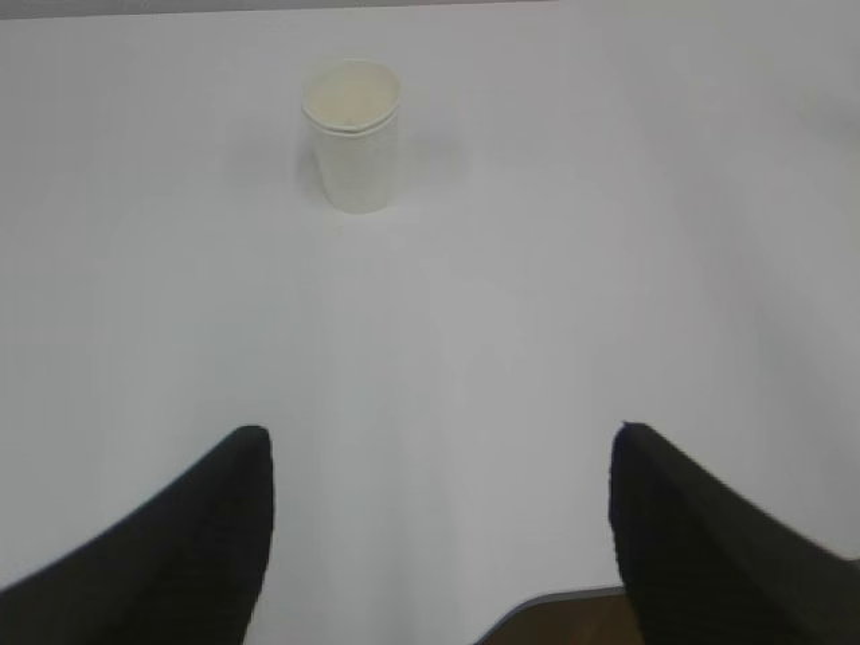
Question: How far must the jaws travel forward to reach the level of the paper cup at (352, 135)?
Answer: About 33 centimetres

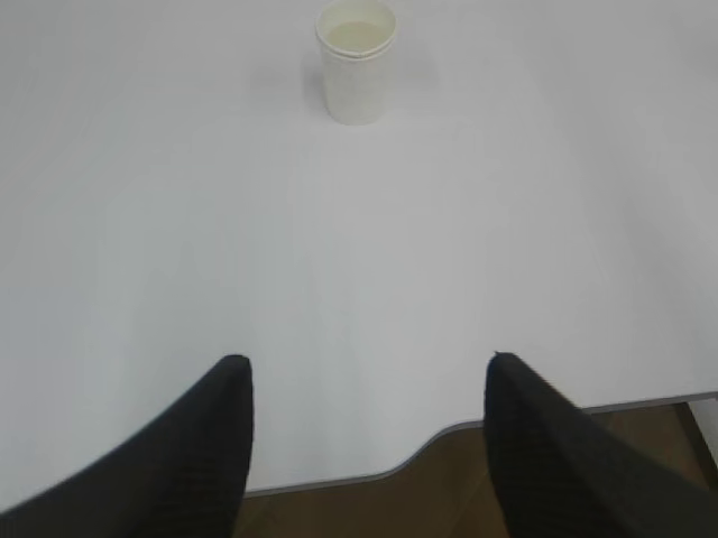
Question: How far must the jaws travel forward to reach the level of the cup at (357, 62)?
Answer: About 36 centimetres

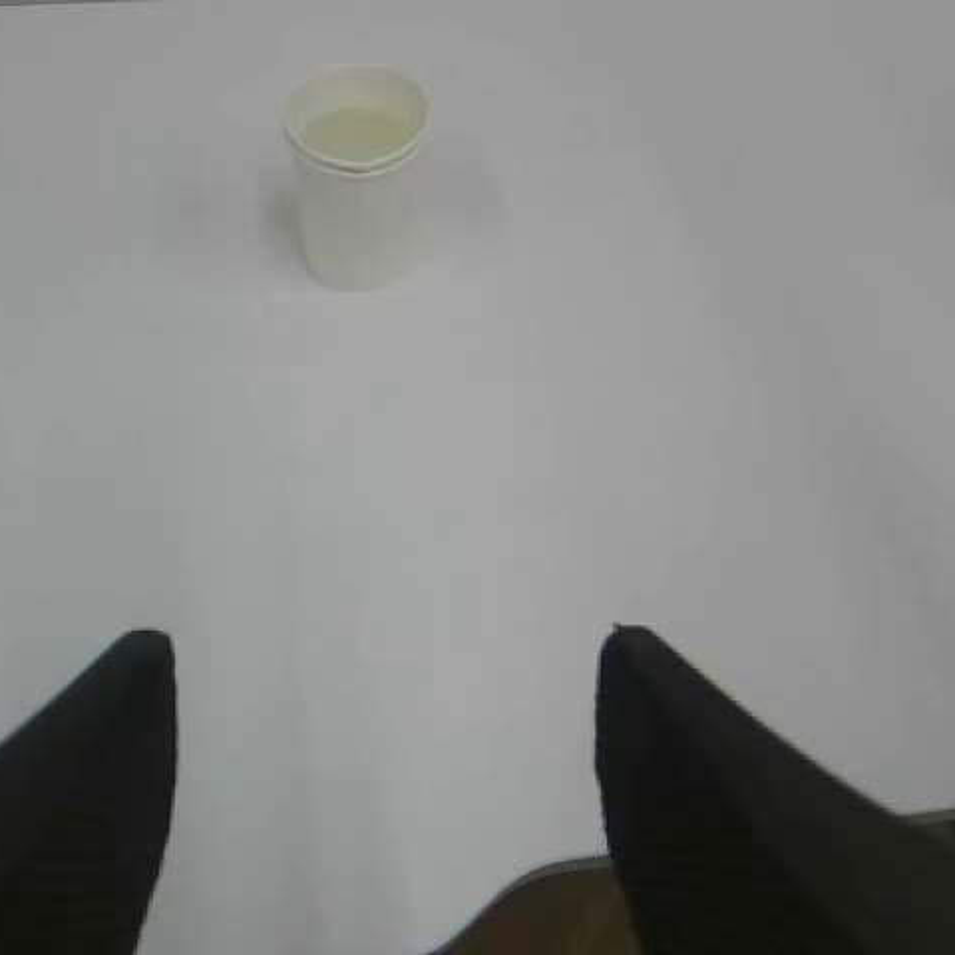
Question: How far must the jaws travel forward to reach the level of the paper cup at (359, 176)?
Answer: About 34 centimetres

